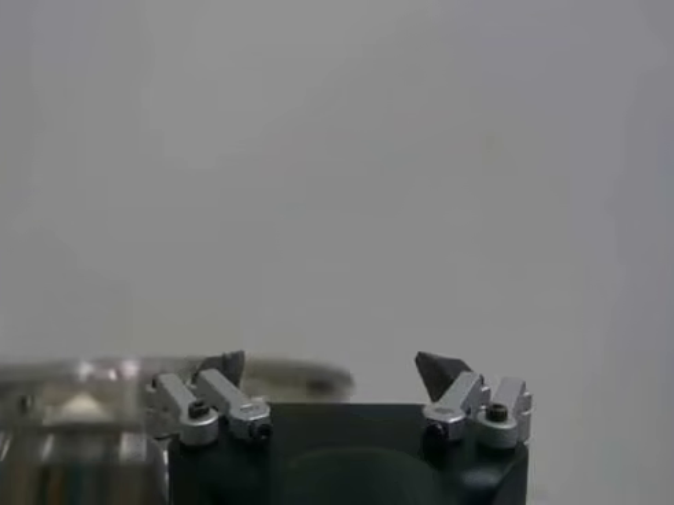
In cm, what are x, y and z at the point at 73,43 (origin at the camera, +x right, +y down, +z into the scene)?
(-42.7, -33.8, 71.1)

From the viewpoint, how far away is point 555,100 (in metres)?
0.583

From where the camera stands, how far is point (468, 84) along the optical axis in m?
0.604

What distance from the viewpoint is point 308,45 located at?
0.643 metres

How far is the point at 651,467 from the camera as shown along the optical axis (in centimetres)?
51.4

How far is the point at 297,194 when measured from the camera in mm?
654

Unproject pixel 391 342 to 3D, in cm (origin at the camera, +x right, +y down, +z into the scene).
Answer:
(7.3, 12.1, 61.7)

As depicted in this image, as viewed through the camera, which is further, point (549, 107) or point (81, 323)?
point (81, 323)

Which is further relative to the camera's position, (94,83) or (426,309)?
(94,83)

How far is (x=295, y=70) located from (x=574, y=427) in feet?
1.900

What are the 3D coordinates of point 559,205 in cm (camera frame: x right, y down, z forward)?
(27.3, -5.8, 57.5)

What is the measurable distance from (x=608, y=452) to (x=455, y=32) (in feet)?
1.778

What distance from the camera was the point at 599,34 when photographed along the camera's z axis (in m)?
0.575

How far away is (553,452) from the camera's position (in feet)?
1.761

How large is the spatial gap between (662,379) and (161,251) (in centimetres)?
67.3

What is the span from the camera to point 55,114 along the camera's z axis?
0.722m

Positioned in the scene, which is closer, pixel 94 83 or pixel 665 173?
pixel 665 173

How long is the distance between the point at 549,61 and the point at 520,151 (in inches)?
4.58

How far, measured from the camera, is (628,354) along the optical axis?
53.4 centimetres

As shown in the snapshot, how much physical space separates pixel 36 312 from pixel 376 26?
2.298 feet

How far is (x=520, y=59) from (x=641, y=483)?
1.690 ft
